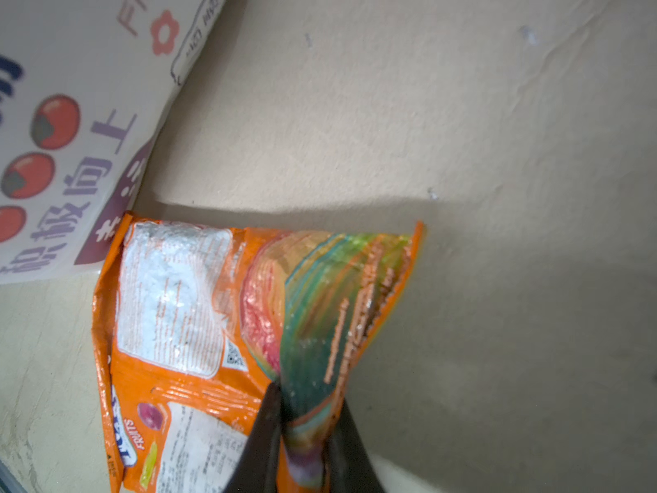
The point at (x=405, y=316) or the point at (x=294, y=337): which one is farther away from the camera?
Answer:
point at (x=405, y=316)
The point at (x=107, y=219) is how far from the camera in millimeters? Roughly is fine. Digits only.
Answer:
113
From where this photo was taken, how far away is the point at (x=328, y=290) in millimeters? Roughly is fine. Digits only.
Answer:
81
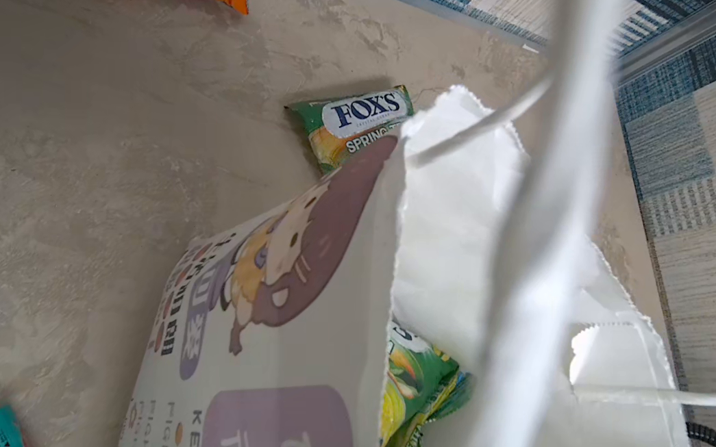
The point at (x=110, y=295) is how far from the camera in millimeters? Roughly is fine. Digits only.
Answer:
324
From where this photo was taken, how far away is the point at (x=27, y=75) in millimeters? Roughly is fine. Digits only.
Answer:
335
